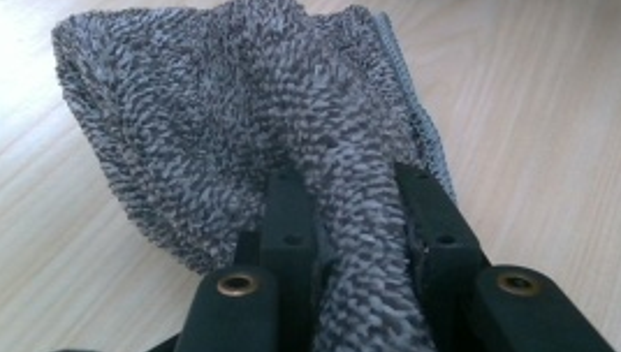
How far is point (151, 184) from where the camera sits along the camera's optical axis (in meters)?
0.108

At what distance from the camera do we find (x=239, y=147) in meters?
0.106

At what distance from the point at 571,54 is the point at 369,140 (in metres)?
0.188

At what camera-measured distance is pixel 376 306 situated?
76mm

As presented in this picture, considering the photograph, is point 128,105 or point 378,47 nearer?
point 128,105

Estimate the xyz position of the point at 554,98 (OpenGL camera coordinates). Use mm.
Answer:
(107, 34, -221)

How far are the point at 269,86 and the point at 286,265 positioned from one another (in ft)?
0.131

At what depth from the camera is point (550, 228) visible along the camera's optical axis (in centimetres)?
18.6

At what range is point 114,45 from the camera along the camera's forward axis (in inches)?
4.38

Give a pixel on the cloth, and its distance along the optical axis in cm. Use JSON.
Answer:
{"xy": [216, 93], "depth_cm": 10.9}

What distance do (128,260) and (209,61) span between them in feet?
0.308

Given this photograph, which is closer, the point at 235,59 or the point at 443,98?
the point at 235,59

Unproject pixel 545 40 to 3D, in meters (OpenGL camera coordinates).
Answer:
(0.113, 0.065, -0.242)

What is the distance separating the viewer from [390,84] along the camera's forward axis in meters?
0.139

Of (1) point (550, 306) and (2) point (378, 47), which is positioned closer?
(1) point (550, 306)

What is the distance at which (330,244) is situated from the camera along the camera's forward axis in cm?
8.5

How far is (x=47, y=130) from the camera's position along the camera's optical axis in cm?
20.7

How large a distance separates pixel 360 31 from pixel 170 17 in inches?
2.47
